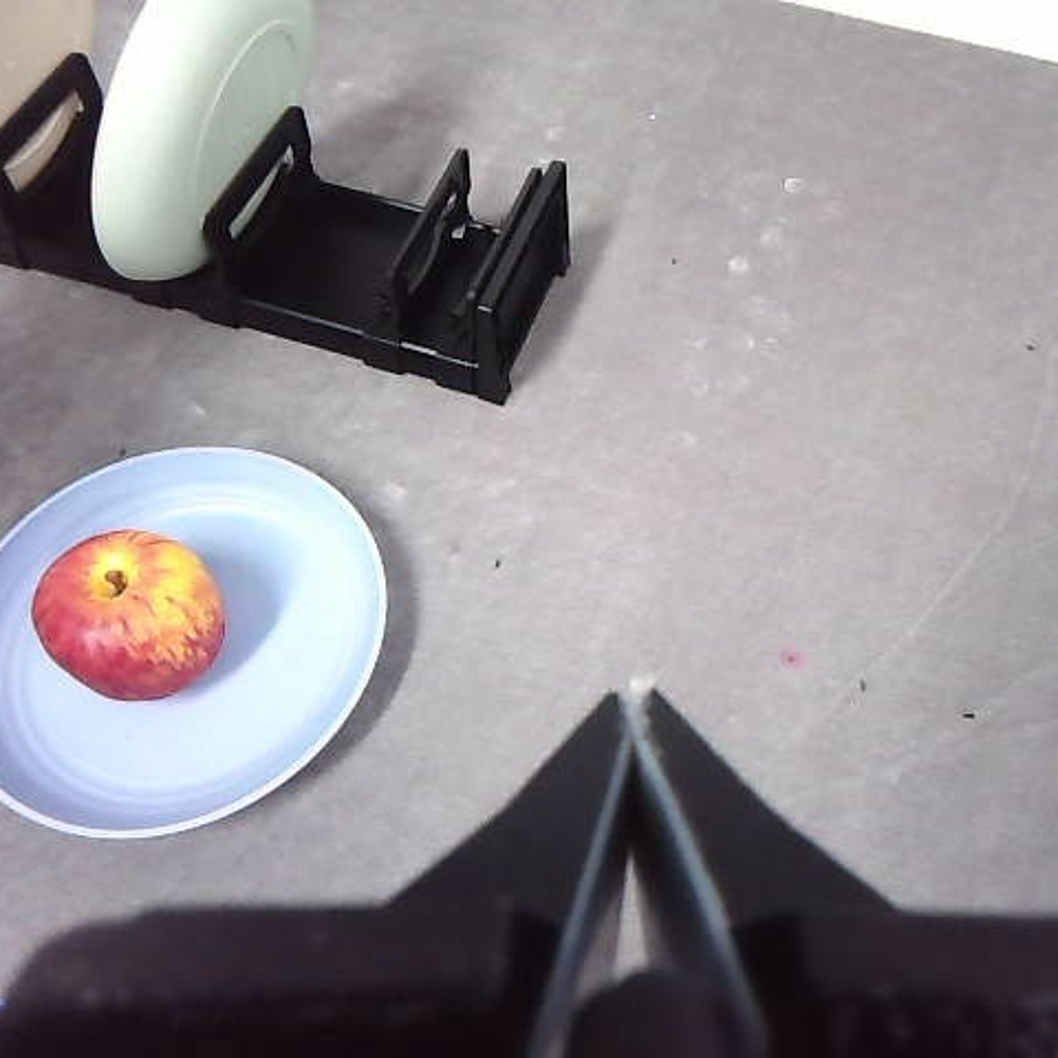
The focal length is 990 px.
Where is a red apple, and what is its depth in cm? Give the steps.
Location: (124, 616)
Edge pixels: (82, 542), (180, 689)
Size in pixels = √((180 - 82)² + (689 - 542)²) = 177 px
True size ≈ 7.6 cm
Distance = focal length · true size / size in pixels = 990 · 7.6 / 177 = 42.5 cm
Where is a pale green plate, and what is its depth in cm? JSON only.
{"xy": [190, 113], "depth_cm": 46.7}
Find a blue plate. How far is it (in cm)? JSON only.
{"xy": [289, 618], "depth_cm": 50.2}
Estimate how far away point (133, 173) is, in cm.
46.2
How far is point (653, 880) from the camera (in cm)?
10.7
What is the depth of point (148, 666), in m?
0.427
